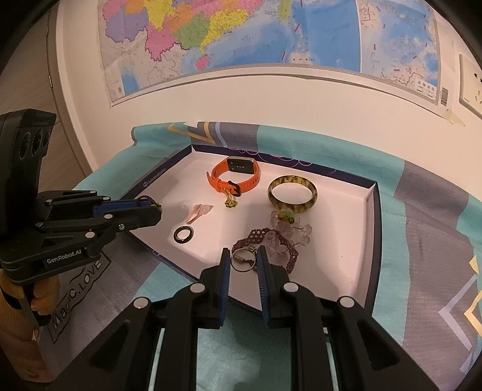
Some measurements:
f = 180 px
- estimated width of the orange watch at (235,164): 3 inches
